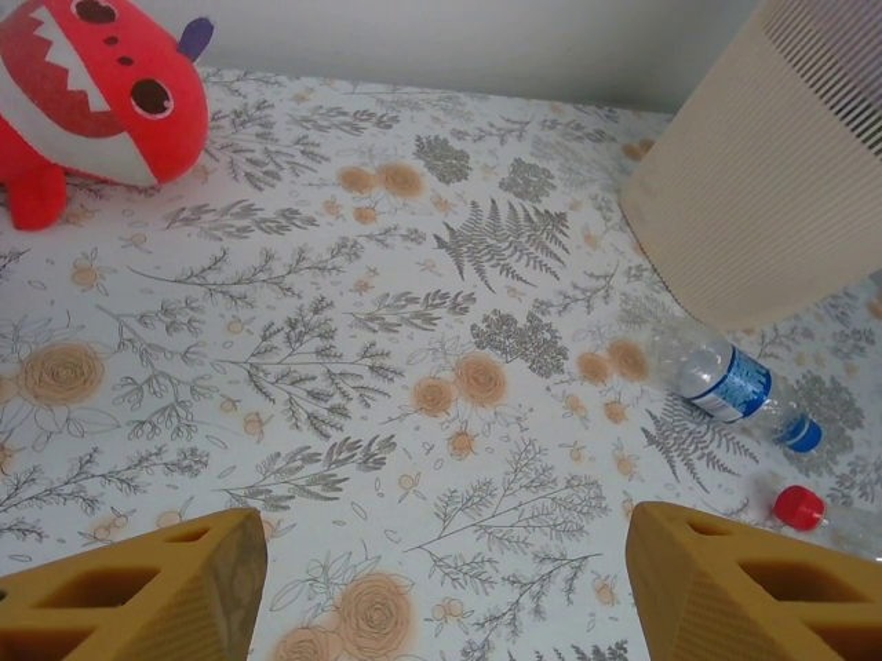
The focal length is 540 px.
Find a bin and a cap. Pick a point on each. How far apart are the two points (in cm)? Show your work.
Bin: pixel (772, 179), depth ≈ 41.8 cm
Cap: pixel (795, 507), depth ≈ 40.9 cm
Gap across the image ≈ 25.3 cm
Depth gap = 41.8 − 40.9 = 0.9 cm
Total distance = √(gap across the image² + depth gap²) = √(25.3² + 0.9²) = 25.3 cm
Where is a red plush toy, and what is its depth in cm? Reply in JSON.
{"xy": [90, 97], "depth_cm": 30.7}
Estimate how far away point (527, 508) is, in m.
0.362
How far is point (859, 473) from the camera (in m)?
0.499
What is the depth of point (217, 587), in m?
0.077
